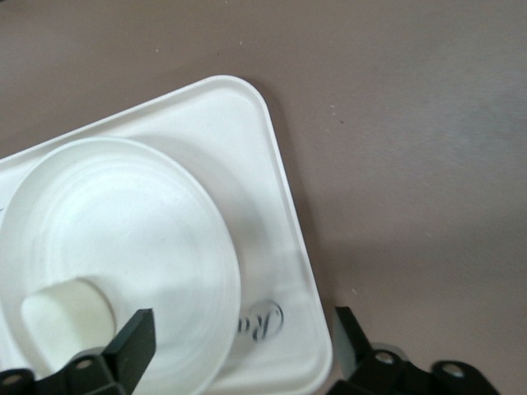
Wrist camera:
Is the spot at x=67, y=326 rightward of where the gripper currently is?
no
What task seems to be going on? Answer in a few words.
Picking or placing a small white item
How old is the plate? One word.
Unknown
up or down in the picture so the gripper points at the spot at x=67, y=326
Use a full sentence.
To face the spot at x=67, y=326 head-on, the arm should shift in its camera frame down.
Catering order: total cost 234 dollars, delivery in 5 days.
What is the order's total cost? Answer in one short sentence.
The order's total cost is 234 dollars.
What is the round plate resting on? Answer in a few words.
On a white tray
